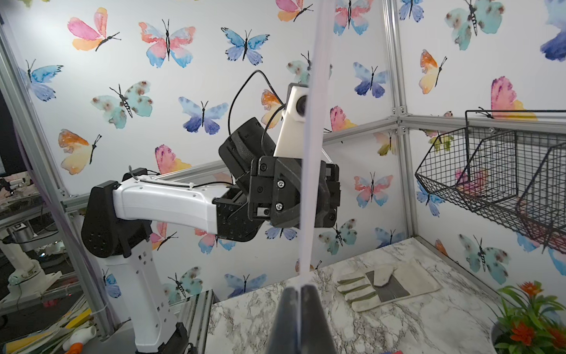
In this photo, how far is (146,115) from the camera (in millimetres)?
729

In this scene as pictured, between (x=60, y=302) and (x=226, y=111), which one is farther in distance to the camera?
(x=60, y=302)

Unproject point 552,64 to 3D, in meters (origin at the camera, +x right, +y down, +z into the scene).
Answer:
(0.456, -0.178, 0.404)

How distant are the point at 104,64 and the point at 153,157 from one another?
0.26 meters

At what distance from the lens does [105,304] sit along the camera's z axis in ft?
2.57

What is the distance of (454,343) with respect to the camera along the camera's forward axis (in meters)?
0.54

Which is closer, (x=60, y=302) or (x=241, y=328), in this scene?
(x=241, y=328)

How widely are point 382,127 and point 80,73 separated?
869 millimetres

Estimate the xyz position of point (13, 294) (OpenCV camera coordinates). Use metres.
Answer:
(-1.081, 0.434, 1.111)

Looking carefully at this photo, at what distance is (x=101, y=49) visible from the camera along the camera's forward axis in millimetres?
666

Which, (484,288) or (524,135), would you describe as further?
(484,288)

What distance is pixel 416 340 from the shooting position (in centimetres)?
56.6

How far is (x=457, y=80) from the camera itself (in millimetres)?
593

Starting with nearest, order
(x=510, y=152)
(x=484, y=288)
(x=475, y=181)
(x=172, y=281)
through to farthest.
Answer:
1. (x=510, y=152)
2. (x=475, y=181)
3. (x=484, y=288)
4. (x=172, y=281)

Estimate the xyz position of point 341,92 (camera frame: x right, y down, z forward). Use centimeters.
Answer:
(19.0, -25.7, 80.4)

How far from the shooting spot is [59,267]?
4.258ft

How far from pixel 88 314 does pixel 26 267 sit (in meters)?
0.57

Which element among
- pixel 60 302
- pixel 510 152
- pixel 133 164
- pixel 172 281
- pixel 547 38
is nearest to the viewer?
pixel 547 38

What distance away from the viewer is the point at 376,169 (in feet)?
2.89

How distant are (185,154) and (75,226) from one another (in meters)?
0.34

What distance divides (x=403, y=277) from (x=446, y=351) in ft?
0.70

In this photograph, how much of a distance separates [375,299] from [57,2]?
3.467 ft

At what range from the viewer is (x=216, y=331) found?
720mm
